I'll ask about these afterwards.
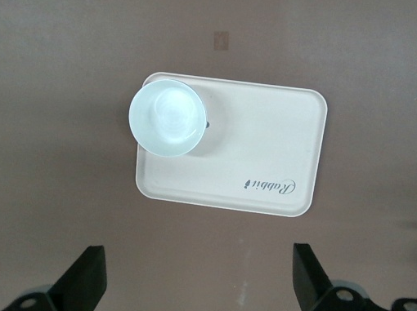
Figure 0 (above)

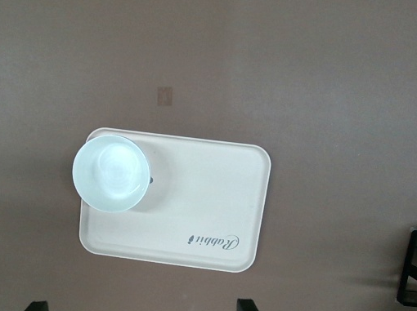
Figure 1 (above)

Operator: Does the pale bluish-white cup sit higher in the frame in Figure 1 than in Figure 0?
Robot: No
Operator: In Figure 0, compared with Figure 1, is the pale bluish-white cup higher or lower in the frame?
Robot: Higher
